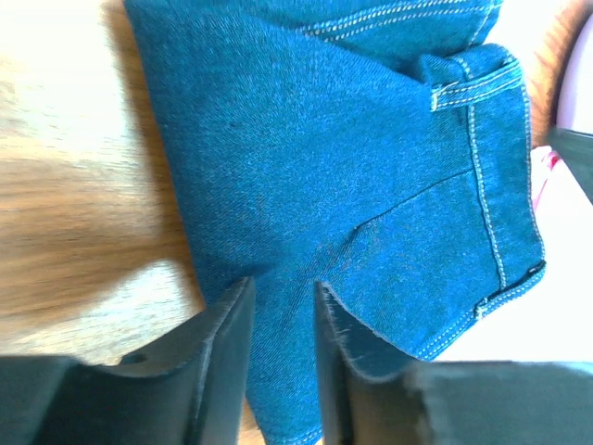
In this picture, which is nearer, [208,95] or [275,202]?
[208,95]

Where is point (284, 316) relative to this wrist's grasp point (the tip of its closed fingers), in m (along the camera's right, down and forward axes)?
(0.000, 0.018, 0.022)

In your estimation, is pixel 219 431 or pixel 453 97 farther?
pixel 453 97

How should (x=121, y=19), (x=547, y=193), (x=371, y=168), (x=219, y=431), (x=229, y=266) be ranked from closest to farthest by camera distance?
(x=219, y=431) < (x=121, y=19) < (x=229, y=266) < (x=371, y=168) < (x=547, y=193)

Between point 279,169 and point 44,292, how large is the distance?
0.318 feet

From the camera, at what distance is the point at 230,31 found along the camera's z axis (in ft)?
0.38

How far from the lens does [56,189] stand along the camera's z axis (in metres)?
0.12

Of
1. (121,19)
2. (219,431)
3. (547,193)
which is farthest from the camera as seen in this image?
(547,193)

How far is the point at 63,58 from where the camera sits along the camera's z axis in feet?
0.37

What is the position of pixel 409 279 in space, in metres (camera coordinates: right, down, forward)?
(0.062, 0.032, 0.211)

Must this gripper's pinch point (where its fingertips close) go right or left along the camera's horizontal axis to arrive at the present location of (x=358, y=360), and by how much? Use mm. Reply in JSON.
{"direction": "right", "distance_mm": 19}

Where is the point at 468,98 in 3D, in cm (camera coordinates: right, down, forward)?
(9.3, -7.1, 20.1)

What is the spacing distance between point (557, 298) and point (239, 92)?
73.2 centimetres

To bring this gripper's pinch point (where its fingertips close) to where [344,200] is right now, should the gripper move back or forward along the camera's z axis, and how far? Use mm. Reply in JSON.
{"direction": "forward", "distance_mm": 26}

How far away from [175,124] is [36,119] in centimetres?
4.2

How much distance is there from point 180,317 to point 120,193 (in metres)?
0.07

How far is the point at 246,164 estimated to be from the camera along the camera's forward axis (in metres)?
0.13

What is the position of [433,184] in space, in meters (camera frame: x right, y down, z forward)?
(0.077, -0.024, 0.212)

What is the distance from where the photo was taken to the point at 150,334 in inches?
6.36

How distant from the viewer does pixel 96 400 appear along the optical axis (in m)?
0.04

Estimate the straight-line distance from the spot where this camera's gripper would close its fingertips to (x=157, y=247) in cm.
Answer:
5.5

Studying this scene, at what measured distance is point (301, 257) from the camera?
0.548 ft

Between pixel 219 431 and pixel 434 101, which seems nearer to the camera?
pixel 219 431

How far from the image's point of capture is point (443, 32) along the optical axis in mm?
191

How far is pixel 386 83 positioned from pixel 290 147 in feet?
0.20

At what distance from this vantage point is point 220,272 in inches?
5.80

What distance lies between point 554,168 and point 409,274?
0.29 m
